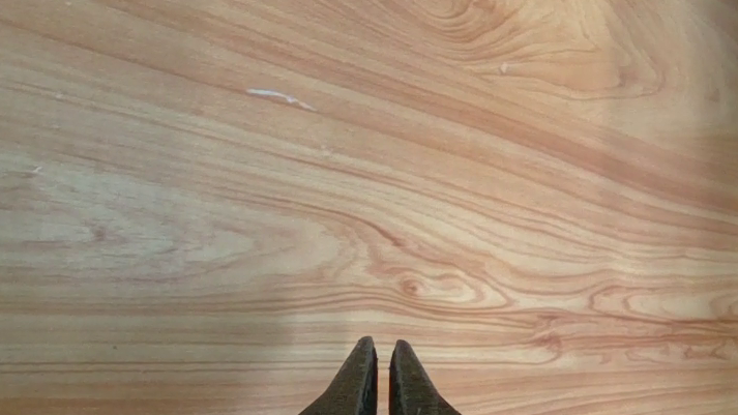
Is the spot at (529, 263) more remote from the camera than the spot at (149, 158)? True or false?
Answer:
true
Is the spot at (160, 284) at less than 360mm from the camera? True or false?
Answer:
true
When you look at this photo, can you tell me which of the two, the spot at (381, 152) or the spot at (232, 45), is positioned farther away from the camera that took it?
Answer:
the spot at (381, 152)
How long would a straight line from the spot at (160, 284) to the spot at (529, 263) be in millimetres? A rough figure will do.
Answer:
127mm
How far does the spot at (493, 165) lie from the point of view of this shot in millimetres? A rough figure will do.
Answer:
214mm
camera to the spot at (444, 293) distance pls
In millimetres, please. A rough figure will do.
Answer:
202mm
how far is the spot at (444, 293) from the spot at (149, 158) in real life
In millimetres, please. A rough figure will do.
Answer:
96mm
